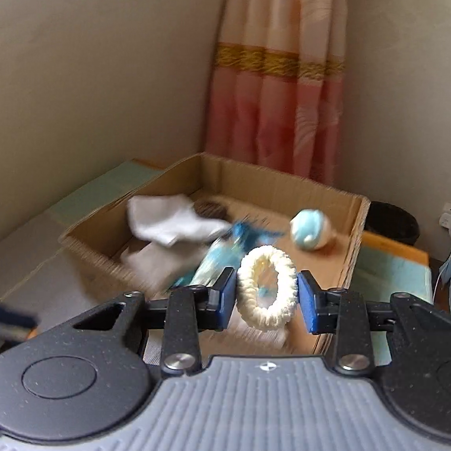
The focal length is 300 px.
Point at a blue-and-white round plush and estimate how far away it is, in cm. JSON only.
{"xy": [312, 230], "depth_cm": 34.3}
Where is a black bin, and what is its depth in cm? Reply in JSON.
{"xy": [388, 220], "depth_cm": 111.0}
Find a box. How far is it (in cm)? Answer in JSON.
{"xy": [268, 195], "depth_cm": 42.3}
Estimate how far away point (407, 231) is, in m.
1.046
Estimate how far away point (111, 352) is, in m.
0.055
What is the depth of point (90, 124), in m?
0.443
